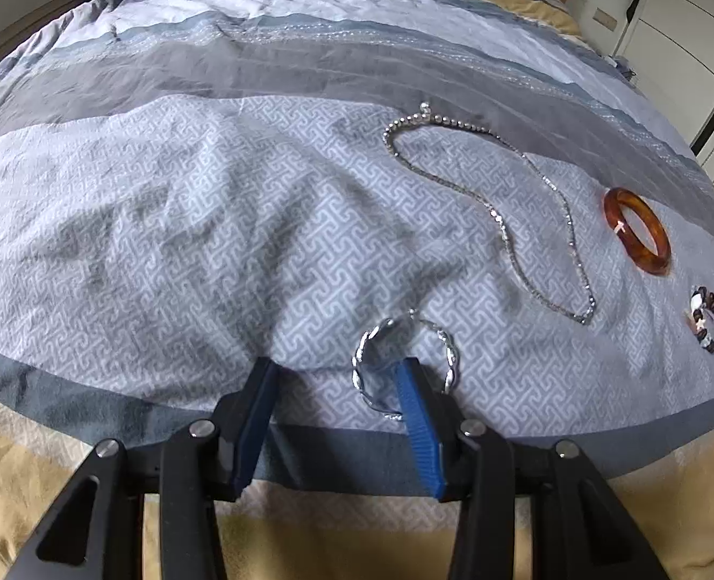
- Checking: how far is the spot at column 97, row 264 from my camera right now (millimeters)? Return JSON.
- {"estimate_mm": 106}
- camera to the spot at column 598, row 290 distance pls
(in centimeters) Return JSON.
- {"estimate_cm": 14.6}
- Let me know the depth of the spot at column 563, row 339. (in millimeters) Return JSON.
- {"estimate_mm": 126}
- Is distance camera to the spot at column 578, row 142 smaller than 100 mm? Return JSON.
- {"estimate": false}
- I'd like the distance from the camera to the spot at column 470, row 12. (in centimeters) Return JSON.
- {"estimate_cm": 47.9}
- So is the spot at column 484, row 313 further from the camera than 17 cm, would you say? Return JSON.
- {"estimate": false}
